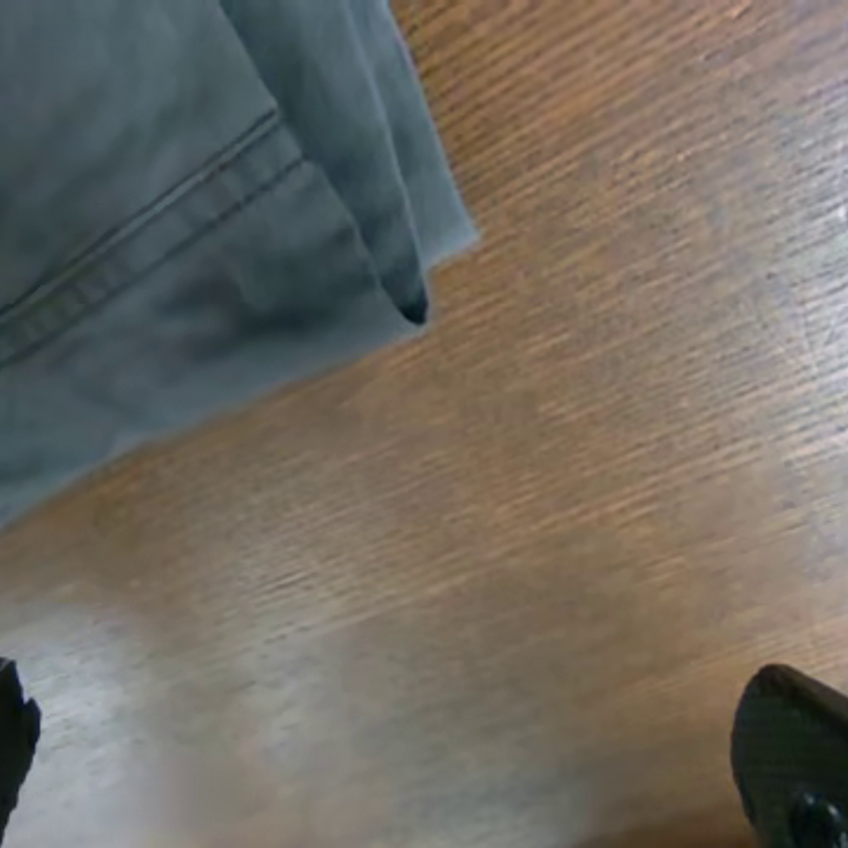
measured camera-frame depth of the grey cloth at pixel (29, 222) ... 150 mm
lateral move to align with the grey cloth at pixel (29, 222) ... 70 mm left
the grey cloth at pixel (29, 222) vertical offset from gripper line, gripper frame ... 44 mm up
